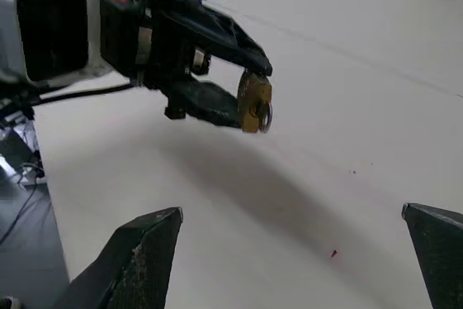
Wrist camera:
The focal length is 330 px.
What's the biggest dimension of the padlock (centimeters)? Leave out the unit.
2.9

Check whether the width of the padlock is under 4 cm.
Yes

